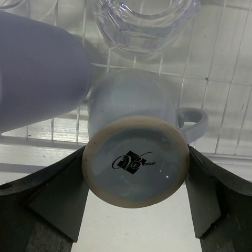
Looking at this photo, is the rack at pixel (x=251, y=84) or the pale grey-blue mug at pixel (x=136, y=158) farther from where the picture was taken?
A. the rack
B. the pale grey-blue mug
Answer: A
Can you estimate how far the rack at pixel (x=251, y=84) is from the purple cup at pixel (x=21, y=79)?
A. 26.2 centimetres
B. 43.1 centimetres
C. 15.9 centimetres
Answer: A
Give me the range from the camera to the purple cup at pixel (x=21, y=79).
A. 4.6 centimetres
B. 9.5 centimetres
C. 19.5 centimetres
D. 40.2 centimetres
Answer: B
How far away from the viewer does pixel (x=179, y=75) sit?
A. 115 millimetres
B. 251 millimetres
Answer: B
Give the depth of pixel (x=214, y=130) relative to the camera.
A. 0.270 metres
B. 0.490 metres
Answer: A
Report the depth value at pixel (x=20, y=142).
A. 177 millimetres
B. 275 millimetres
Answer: B
